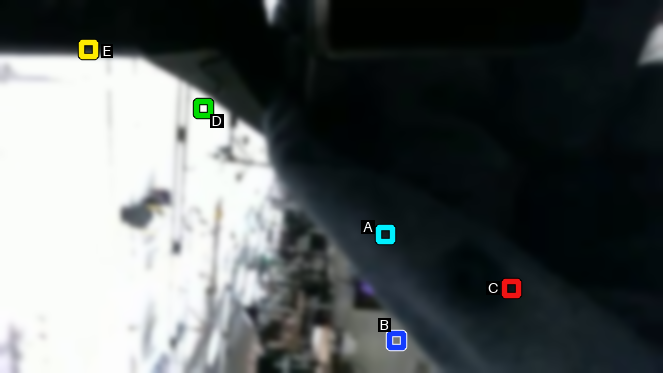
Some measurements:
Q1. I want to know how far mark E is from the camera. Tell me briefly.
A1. Close to 3.5 centimeters.

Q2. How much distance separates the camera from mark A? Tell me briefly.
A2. Estimated at 7.4 centimeters.

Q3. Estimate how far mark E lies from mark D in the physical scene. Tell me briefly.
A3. My estimate is 354.2 centimeters.

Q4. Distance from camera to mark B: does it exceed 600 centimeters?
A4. no

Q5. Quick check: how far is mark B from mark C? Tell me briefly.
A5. 349.3 centimeters or so.

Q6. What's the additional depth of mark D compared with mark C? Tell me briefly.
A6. That's about 320.9 centimeters.

